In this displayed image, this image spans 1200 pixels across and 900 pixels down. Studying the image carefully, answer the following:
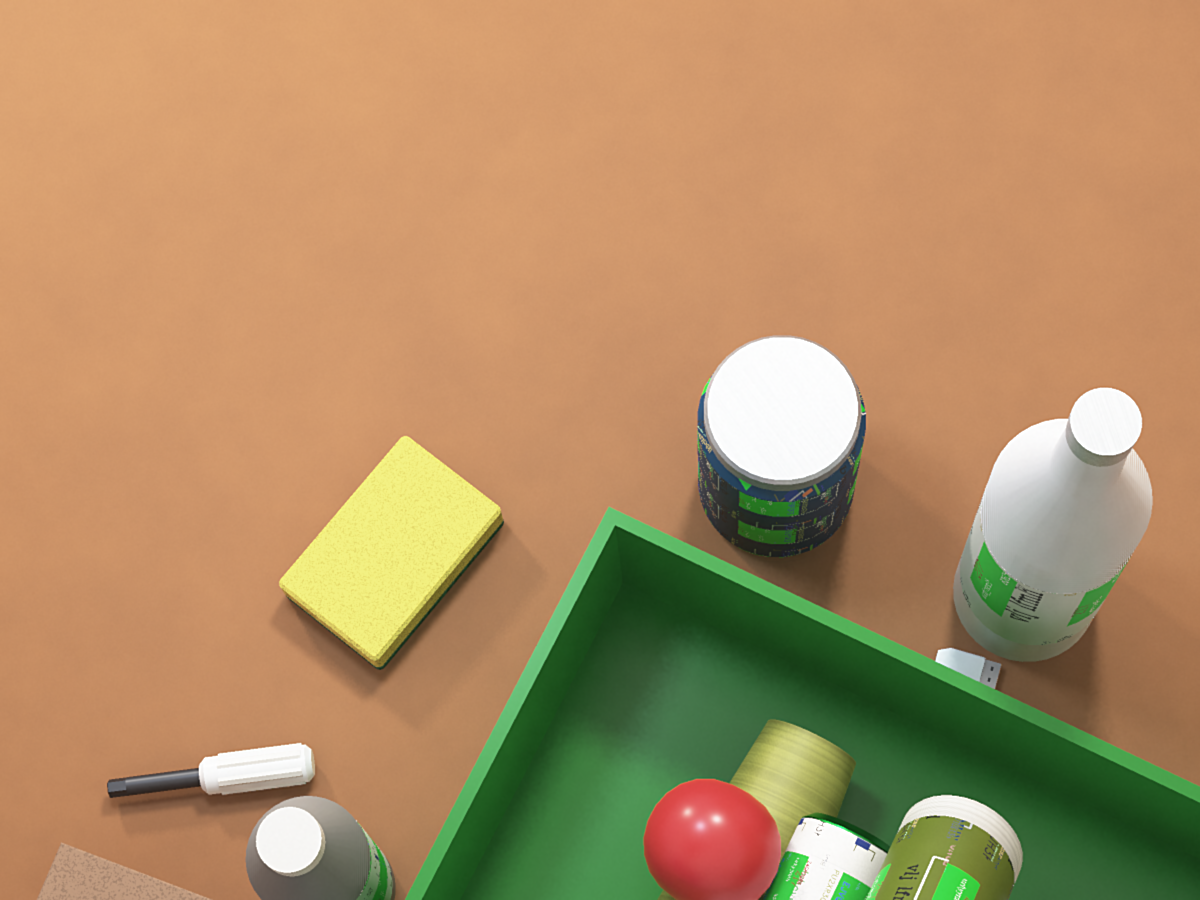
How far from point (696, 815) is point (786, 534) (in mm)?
184

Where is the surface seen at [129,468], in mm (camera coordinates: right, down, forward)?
(-259, 10, 1437)

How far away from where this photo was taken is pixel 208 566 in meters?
1.42

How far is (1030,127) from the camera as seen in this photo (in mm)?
1474

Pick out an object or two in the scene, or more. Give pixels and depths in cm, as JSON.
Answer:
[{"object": "bottle", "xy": [1054, 529], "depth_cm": 118.6}, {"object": "sponge", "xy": [392, 552], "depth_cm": 138.9}]

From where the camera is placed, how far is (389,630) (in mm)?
1377

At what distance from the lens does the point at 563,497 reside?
1422mm

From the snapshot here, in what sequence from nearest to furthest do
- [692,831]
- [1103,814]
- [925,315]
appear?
[692,831]
[1103,814]
[925,315]

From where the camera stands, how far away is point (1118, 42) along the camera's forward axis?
1487mm

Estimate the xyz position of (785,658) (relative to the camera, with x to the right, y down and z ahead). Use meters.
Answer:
(0.098, 0.110, 1.382)

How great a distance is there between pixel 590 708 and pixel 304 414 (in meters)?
0.23

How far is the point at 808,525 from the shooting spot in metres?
1.35

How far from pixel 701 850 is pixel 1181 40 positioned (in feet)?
1.87

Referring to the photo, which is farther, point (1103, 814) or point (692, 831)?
point (1103, 814)

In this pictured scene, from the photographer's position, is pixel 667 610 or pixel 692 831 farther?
pixel 667 610

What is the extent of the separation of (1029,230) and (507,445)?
315mm

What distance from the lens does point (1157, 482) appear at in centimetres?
141.1

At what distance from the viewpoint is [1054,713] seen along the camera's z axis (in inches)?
54.18
